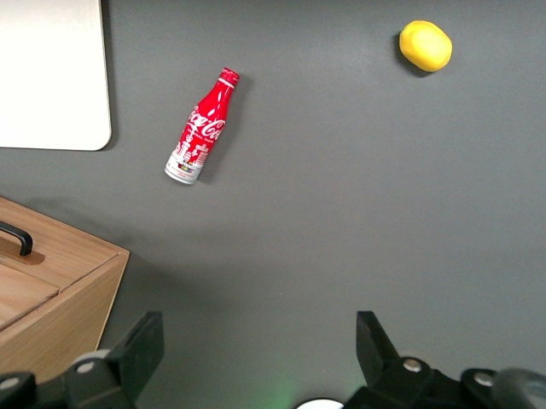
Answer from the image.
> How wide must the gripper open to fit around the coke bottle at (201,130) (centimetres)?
Looks like 5.2 centimetres.
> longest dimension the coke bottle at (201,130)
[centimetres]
Probably 18.5 centimetres.
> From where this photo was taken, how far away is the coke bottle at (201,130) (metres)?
The depth is 0.494 metres.
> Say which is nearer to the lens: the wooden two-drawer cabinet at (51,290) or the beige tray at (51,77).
Going with the wooden two-drawer cabinet.
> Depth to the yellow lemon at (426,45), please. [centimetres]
Somewhere near 46.0 centimetres.
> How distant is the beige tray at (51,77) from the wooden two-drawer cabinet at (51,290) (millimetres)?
Just about 349 millimetres.
